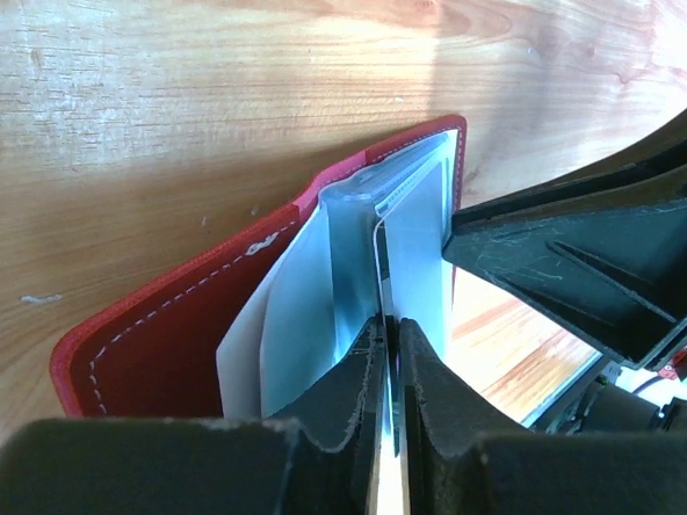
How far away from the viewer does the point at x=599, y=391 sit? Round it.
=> 44 centimetres
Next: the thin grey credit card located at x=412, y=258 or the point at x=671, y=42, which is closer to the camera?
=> the thin grey credit card located at x=412, y=258
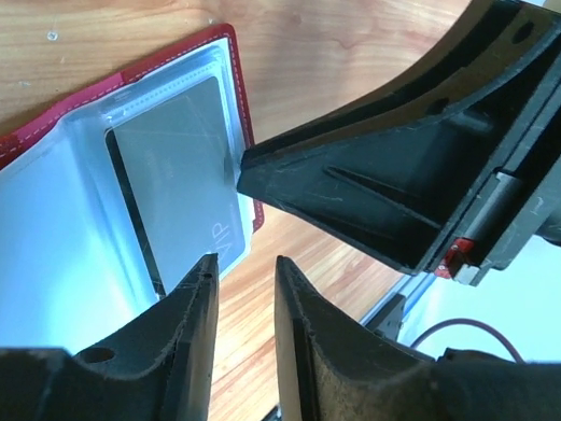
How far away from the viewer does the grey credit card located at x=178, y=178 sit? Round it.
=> 17 centimetres
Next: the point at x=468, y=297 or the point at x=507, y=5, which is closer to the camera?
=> the point at x=507, y=5
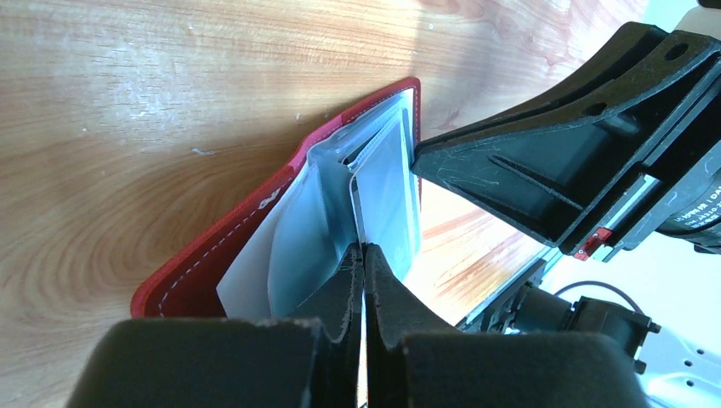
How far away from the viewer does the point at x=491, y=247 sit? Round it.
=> 36 centimetres
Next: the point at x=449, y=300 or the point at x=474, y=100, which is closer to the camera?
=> the point at x=474, y=100
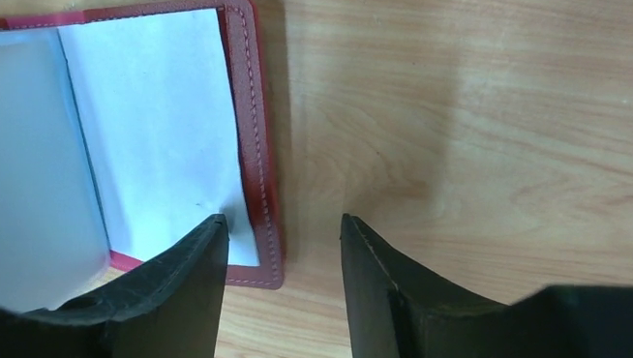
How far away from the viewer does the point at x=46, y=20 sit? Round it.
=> 14 centimetres
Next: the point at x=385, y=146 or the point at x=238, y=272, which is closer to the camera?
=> the point at x=385, y=146
